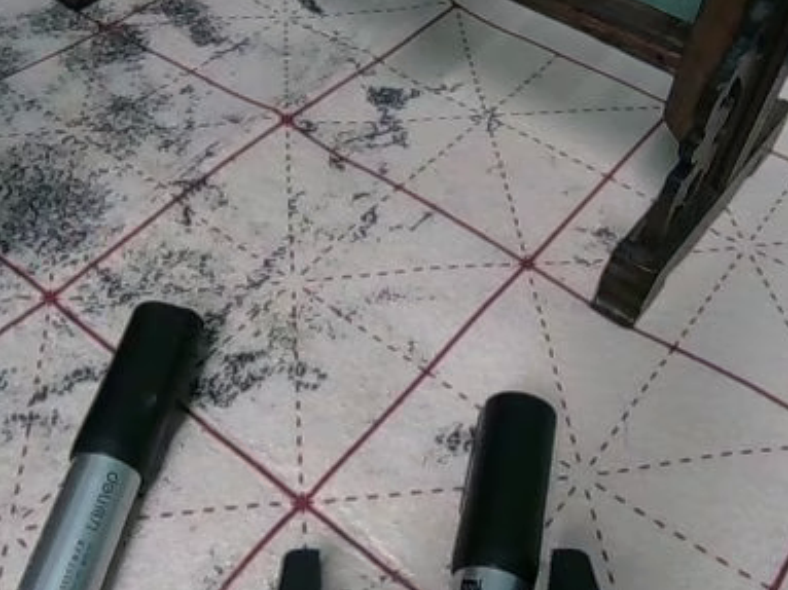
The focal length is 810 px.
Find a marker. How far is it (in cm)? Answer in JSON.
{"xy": [136, 412], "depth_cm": 19.6}
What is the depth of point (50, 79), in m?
0.30
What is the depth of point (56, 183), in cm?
26.5
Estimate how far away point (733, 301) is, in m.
0.24
